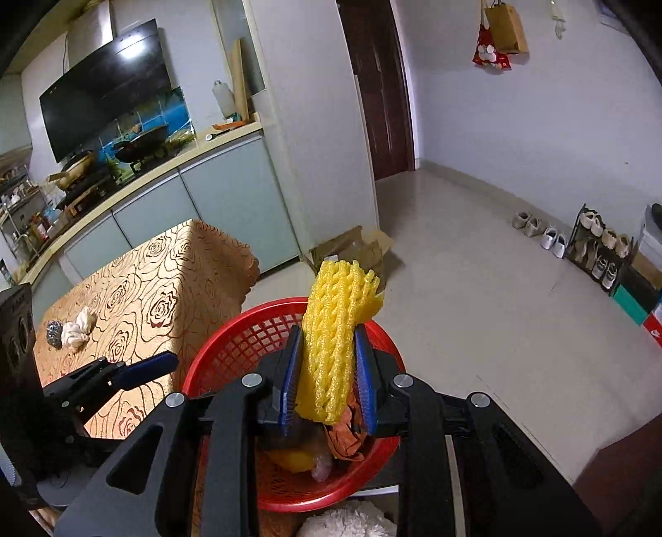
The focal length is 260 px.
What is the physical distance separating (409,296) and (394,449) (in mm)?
978

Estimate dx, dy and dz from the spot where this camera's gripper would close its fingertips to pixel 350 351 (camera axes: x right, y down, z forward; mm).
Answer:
(8, -3, -27)

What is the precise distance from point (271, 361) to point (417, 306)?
3.350ft

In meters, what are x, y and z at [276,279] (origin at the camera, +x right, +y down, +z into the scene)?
(-0.279, 0.045, 1.324)

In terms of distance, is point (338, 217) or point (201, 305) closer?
point (201, 305)

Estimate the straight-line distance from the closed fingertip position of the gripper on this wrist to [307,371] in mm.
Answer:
33

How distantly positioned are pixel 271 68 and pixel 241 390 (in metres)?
0.85

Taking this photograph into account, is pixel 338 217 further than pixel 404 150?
No

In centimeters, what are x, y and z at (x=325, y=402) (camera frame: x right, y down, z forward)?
(-0.1, 5.2, 9.2)

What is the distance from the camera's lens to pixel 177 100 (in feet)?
3.36

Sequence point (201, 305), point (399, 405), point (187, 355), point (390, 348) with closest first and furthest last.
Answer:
point (399, 405) → point (390, 348) → point (187, 355) → point (201, 305)

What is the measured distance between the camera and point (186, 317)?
29.4cm

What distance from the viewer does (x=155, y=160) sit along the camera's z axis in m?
0.96

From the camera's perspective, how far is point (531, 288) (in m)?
0.92

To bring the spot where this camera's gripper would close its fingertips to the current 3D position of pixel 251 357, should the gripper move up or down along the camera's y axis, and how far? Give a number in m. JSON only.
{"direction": "down", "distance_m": 0.063}

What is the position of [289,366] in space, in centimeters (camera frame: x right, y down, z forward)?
(-1.4, 3.3, 8.4)

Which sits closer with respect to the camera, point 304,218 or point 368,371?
point 368,371

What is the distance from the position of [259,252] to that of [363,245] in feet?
1.73

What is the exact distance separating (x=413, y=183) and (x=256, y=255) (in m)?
1.37

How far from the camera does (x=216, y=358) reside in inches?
9.38

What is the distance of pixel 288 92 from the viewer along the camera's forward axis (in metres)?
0.65

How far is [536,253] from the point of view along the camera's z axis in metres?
1.06

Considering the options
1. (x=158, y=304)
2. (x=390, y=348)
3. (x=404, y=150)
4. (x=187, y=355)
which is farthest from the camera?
(x=404, y=150)

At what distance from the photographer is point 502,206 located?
4.682 feet

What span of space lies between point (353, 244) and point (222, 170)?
0.64m

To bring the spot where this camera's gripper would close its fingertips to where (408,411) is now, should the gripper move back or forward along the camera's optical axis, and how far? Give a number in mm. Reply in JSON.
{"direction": "back", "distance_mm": 66}

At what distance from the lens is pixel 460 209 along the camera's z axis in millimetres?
1490
